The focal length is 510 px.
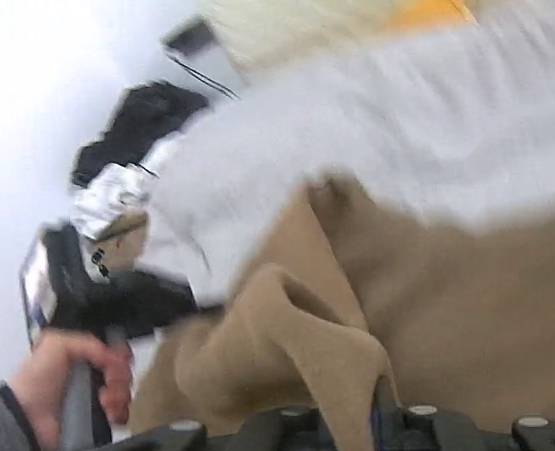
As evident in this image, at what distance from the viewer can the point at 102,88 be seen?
56.11 inches

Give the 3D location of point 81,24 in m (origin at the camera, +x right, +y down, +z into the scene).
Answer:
(-0.606, -0.613, 1.382)

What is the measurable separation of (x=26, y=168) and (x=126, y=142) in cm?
28.5

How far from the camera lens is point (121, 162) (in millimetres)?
1279

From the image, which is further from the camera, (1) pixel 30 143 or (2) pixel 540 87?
(1) pixel 30 143

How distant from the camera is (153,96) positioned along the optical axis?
1343 mm

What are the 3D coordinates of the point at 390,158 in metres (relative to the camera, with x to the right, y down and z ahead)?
(0.150, -0.092, 0.671)

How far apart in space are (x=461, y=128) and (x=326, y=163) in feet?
0.660

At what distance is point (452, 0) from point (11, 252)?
3.794ft

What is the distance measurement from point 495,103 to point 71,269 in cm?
52.4

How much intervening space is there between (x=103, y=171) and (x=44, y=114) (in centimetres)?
26.8

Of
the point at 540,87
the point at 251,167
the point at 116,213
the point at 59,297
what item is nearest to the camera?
the point at 59,297

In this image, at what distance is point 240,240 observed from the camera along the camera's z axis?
0.764m

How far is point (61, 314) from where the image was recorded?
38.6 cm

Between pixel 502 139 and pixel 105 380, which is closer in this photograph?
pixel 105 380

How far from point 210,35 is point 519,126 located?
0.921 metres

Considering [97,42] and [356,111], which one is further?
[97,42]

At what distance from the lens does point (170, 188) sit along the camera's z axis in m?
0.942

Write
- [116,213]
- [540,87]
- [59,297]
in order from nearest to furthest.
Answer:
[59,297]
[540,87]
[116,213]

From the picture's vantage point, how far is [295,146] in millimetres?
783

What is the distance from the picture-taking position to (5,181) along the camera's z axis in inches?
47.01

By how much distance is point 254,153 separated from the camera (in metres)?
0.834

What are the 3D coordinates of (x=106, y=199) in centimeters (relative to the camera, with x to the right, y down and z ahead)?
(-41.5, -7.0, 118.5)
